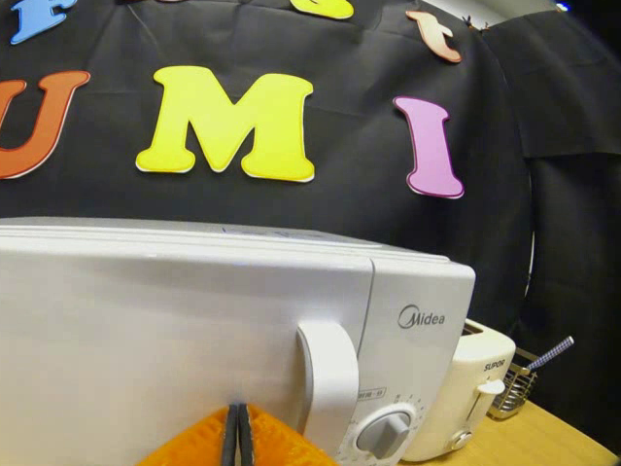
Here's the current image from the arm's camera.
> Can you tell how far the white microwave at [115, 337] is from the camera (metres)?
Around 0.096m
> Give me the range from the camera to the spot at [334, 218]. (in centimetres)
Around 59.1cm
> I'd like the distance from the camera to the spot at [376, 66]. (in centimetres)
Around 66.6cm
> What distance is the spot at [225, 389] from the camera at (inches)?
Around 4.4in
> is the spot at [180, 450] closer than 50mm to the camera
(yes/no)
No
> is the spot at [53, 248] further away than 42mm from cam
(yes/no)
Yes
